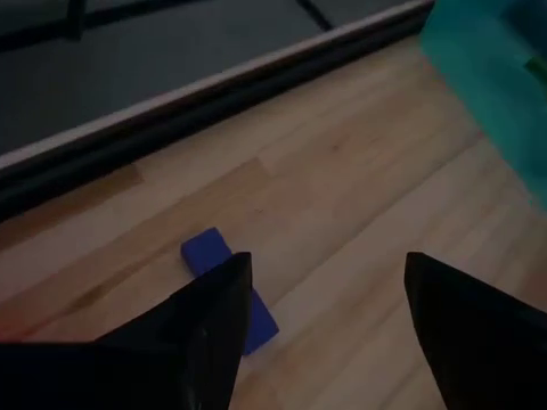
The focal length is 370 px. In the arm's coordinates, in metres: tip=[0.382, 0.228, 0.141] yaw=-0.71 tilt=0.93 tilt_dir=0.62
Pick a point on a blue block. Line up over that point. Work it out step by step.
Blue block: pixel (205, 249)
Spot straight below the gripper: (247, 351)
Gap right in the image ≈ -0.033 m
Gap up in the image ≈ 0.054 m
Image right, in the arm's axes = (cos(yaw), sin(yaw)) = (cos(-0.71), sin(-0.71)) = (0.758, -0.652)
Image up, in the arm's axes = (-sin(yaw), cos(yaw)) = (0.652, 0.758)
Move = gap right × image right + gap up × image up = -0.033 × (0.758, -0.652) + 0.054 × (0.652, 0.758) = (0.010, 0.062) m
Goal = tip + move = (0.382, 0.228) + (0.010, 0.062) = (0.392, 0.290) m
Length of the move = √(0.010² + 0.062²) = 0.063 m
Lined up before moving (within 0.02 m)? 0.063 ≥ 0.02, so no
